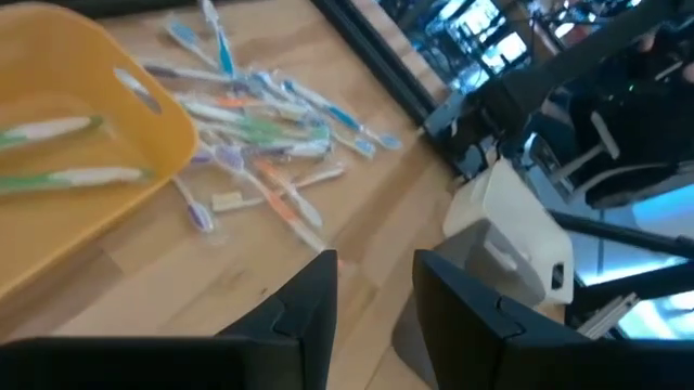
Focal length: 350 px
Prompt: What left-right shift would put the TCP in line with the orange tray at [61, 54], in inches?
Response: 8.9 inches left

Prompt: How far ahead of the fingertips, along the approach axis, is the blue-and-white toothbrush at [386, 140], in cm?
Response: approx. 43.2 centimeters

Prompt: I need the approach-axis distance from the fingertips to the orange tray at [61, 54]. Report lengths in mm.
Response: approx. 183 millimeters

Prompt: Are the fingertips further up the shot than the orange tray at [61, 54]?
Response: no

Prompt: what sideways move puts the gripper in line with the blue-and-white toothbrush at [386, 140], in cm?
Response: 4.4 centimeters right

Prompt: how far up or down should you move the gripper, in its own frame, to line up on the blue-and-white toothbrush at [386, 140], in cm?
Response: 4.3 centimeters down

